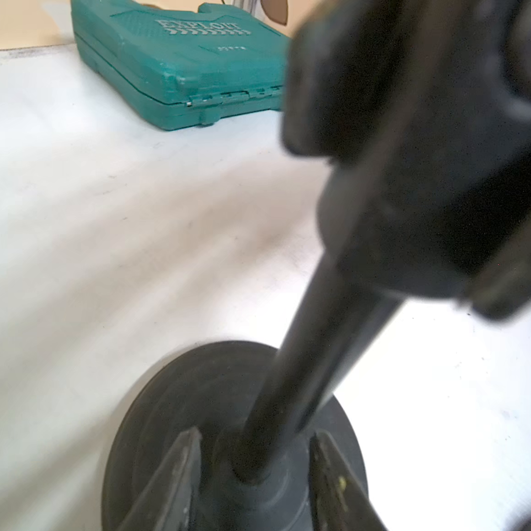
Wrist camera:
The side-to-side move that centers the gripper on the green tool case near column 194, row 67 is 2.2 inches to the left.
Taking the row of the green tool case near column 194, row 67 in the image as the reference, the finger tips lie below it.
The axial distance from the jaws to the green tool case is 10.5 inches.
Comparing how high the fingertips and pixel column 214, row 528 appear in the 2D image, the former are higher.
